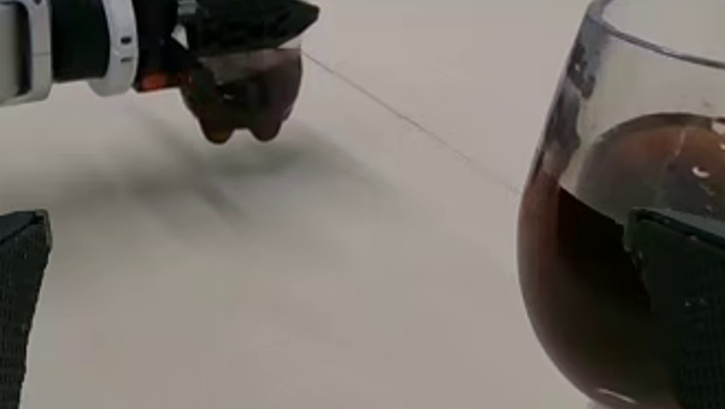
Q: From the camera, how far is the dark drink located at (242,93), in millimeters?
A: 447 mm
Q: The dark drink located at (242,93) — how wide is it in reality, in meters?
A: 0.060 m
